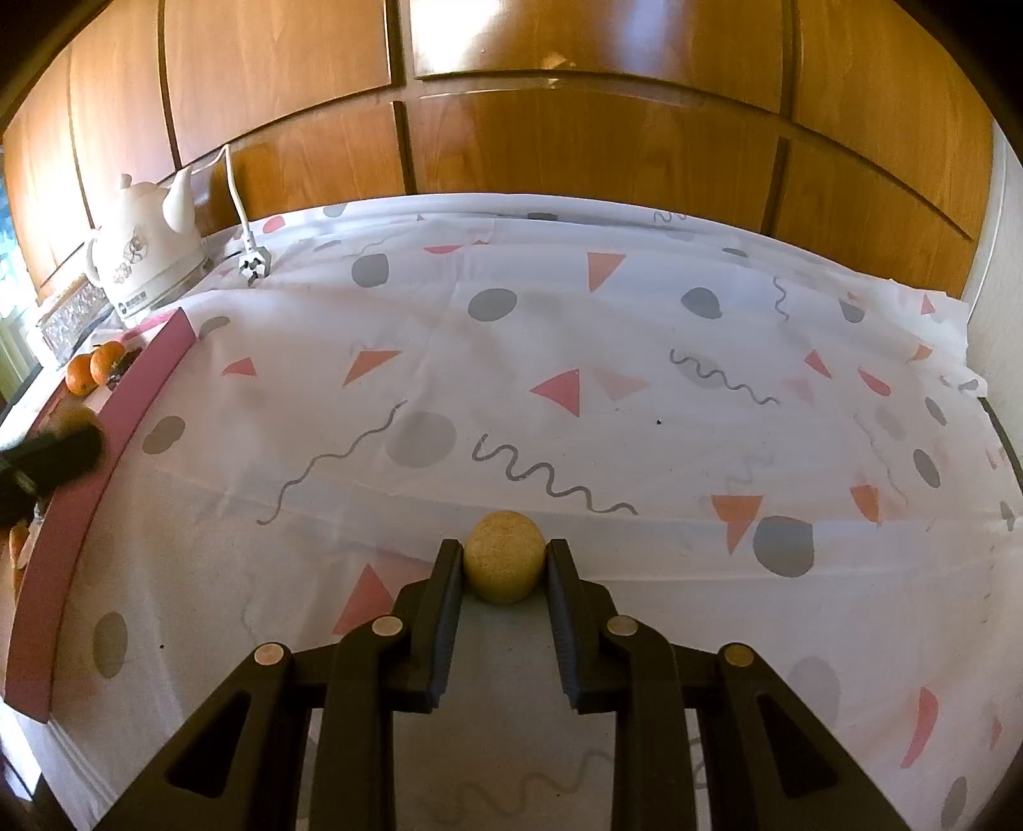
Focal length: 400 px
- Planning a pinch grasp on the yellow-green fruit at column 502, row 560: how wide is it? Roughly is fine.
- 24 millimetres
